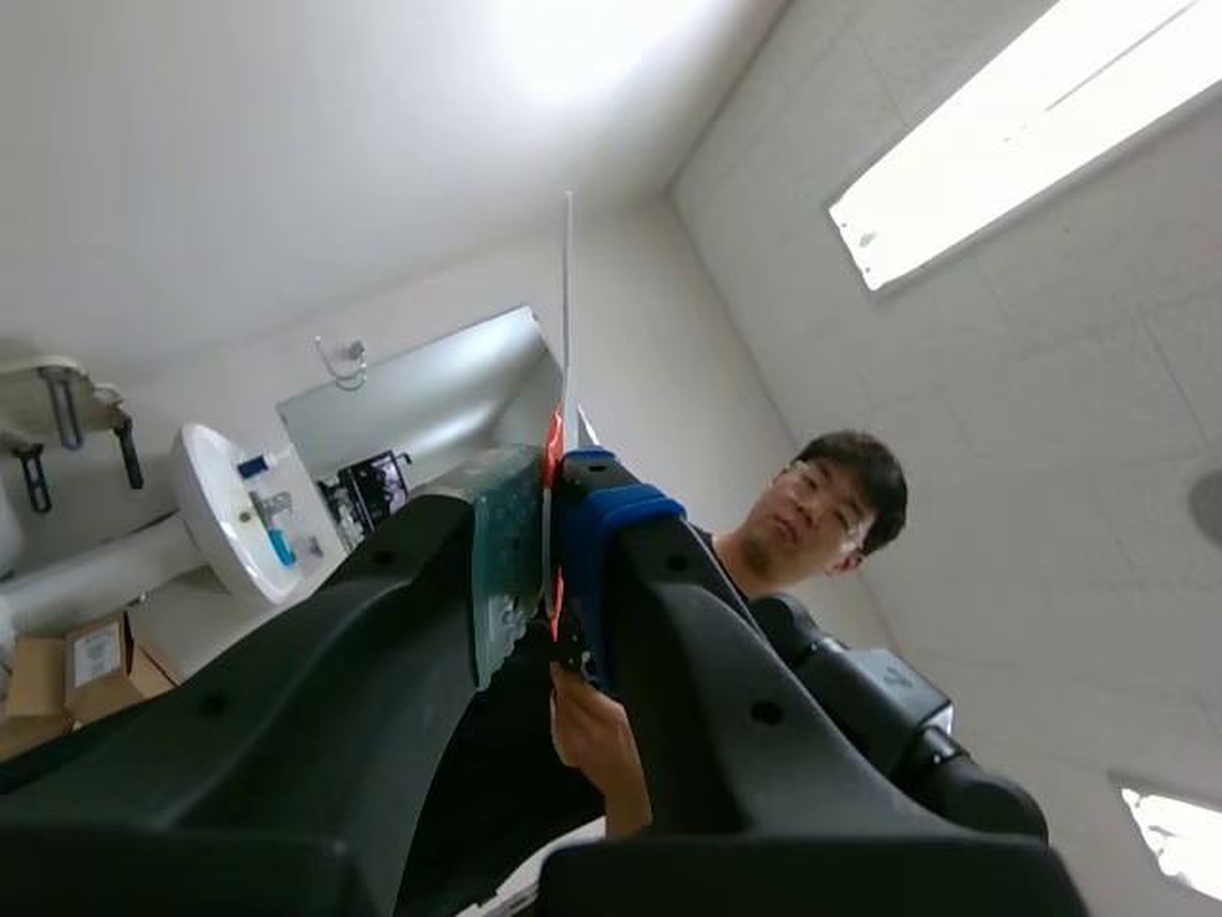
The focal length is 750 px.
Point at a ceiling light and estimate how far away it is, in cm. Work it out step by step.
Pixel: (1011, 132)
Edges: (991, 61), (1067, 182)
Apparent size = √((1067 - 991)² + (182 - 61)²) = 143 px
Actual size ≈ 27.5 cm
Depth = focal length × actual size / apparent size = 750 × 27.5 / 143 = 144.2 cm
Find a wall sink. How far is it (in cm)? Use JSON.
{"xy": [233, 501], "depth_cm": 205.9}
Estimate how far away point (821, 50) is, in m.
1.74
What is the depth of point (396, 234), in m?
2.01
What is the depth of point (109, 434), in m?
2.14
